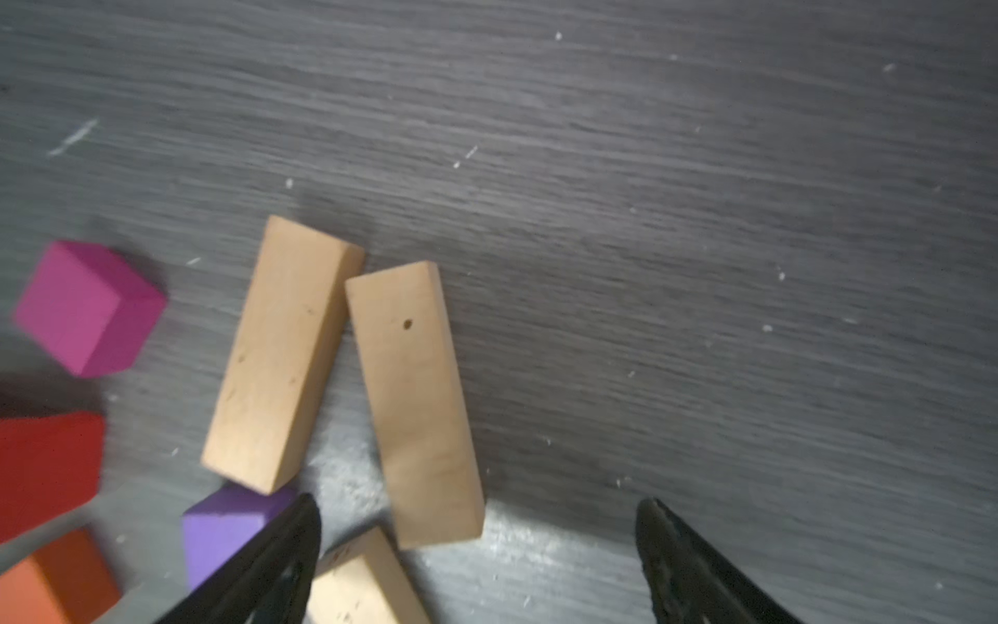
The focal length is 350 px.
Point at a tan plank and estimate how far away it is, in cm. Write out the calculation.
Position in the image: (292, 321)
Edge pixels: (242, 484), (318, 232)
Span in pixels = √((318 - 242)² + (484 - 232)²) = 263 px
Physical span ≈ 7.6 cm
Depth = focal length · physical span / span in pixels = 350 · 7.6 / 263 = 10.1 cm
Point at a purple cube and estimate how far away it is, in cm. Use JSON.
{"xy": [88, 310], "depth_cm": 10.8}
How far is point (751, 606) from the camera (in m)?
0.061
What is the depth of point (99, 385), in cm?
12.6
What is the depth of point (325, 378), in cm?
11.5
